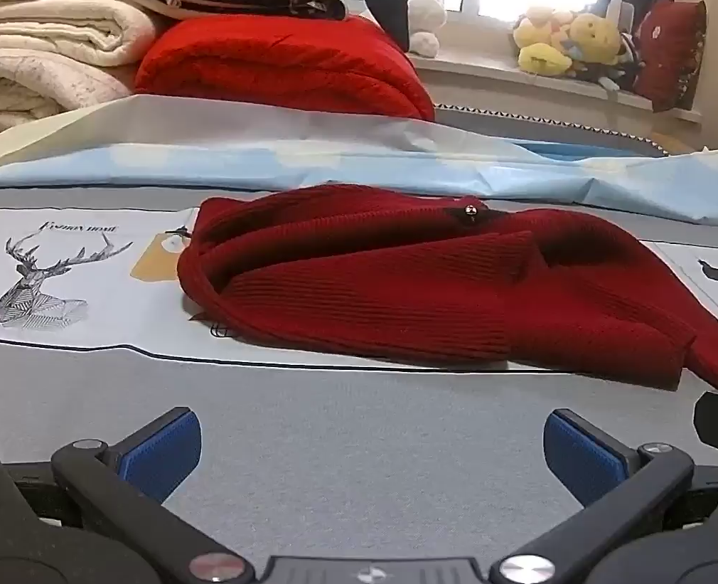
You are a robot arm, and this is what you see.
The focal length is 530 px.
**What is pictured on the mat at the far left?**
It is a line drawing of a deer with antlers.

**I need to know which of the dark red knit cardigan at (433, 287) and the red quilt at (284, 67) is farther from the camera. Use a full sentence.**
Measured from the camera, the farther of the dark red knit cardigan at (433, 287) and the red quilt at (284, 67) is the red quilt.

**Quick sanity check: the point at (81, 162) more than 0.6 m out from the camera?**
yes

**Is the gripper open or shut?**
Open

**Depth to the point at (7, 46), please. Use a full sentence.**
The distance between the lens and the point at (7, 46) is 0.816 m.

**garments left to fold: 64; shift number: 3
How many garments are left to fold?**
64 garments

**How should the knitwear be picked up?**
Pinch a thick fold and lift gently.

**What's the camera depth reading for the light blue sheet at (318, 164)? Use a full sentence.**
Measured from the camera, the light blue sheet at (318, 164) is 0.876 m away.

